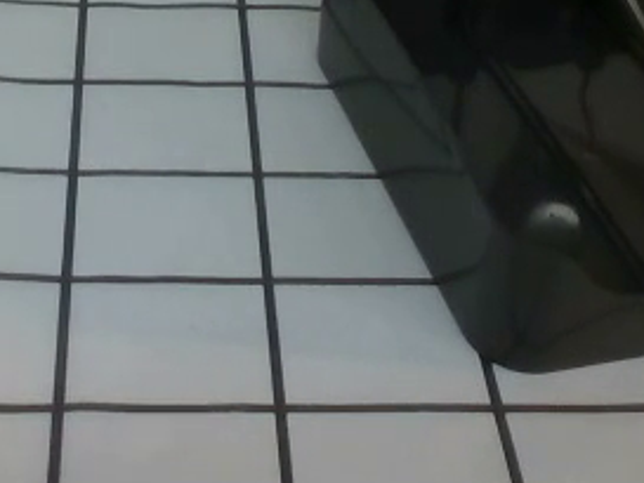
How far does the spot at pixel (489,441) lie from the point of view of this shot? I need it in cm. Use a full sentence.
The spot at pixel (489,441) lies at roughly 33.1 cm from the camera.
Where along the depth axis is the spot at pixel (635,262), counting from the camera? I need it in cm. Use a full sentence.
The z-distance from the camera to the spot at pixel (635,262) is 38.7 cm.
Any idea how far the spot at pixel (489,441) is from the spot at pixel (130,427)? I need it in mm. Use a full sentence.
The segment joining the spot at pixel (489,441) and the spot at pixel (130,427) has a length of 82 mm.
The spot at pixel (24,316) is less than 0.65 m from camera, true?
Yes.
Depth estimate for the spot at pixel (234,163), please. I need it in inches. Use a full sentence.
The z-distance from the camera to the spot at pixel (234,163) is 15.7 in.
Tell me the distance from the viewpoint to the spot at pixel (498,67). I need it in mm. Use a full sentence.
Measured from the camera, the spot at pixel (498,67) is 450 mm away.
